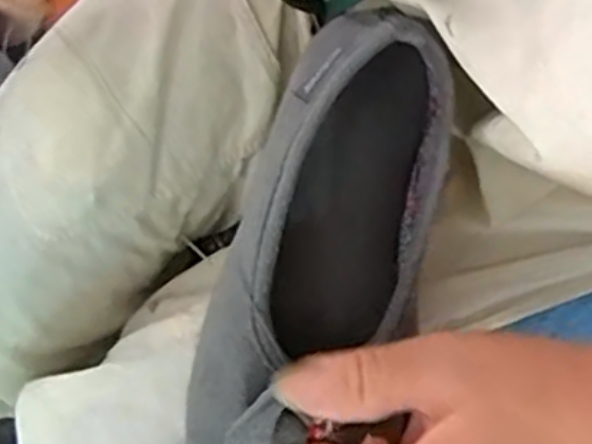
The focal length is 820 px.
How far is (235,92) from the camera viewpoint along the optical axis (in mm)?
431

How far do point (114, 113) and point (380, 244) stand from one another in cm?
14.9

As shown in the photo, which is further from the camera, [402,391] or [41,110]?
[41,110]

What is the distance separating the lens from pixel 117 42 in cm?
42.0

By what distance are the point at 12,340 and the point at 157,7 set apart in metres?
0.187

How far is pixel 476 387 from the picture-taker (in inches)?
11.11

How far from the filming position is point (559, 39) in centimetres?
25.3

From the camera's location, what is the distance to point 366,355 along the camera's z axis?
29.5cm

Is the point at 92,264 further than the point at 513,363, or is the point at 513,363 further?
the point at 92,264

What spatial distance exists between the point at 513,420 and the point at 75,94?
10.27 inches

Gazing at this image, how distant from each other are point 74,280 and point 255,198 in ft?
0.435

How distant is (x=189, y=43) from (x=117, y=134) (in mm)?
61

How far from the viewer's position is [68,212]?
413 mm

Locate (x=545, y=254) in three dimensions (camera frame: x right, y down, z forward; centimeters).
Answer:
(11.7, 1.3, 40.4)

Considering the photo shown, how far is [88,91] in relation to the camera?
0.413 metres

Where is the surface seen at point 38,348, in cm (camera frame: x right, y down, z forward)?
(-13.7, 6.5, 43.7)

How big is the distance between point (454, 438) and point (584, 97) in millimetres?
116

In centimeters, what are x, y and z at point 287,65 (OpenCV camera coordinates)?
(-0.5, -8.4, 43.2)

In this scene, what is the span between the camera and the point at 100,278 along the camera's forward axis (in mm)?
438

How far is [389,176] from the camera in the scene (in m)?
0.382

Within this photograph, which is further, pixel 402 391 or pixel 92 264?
pixel 92 264
